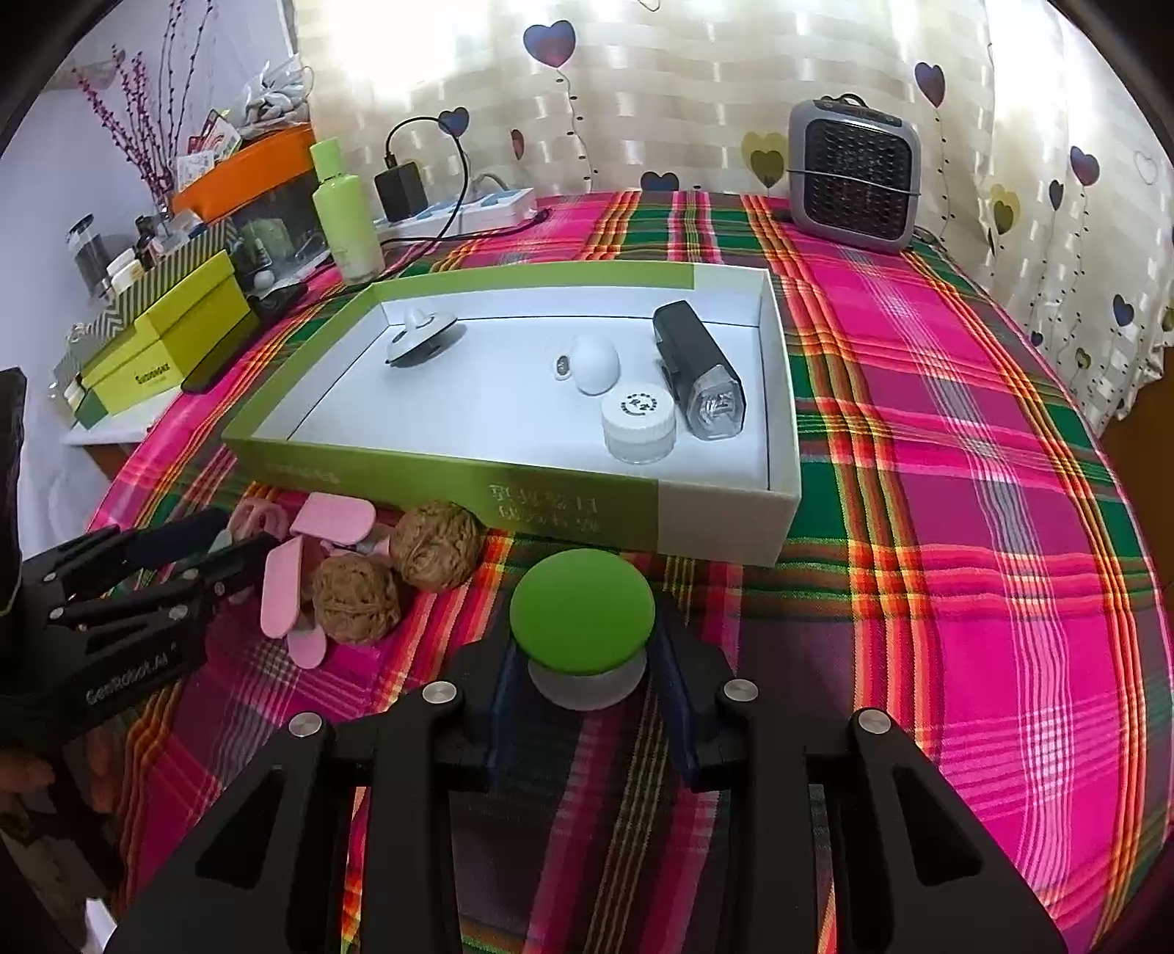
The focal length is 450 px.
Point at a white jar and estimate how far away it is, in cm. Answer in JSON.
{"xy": [638, 425], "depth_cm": 15.0}
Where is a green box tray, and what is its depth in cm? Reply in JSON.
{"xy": [439, 483], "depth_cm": 14.1}
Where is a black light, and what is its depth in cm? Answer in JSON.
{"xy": [698, 366], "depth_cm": 15.5}
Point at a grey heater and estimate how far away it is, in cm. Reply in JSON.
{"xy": [855, 175], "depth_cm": 24.7}
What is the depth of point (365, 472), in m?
0.149
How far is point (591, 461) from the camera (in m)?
0.168
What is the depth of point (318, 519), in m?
0.143
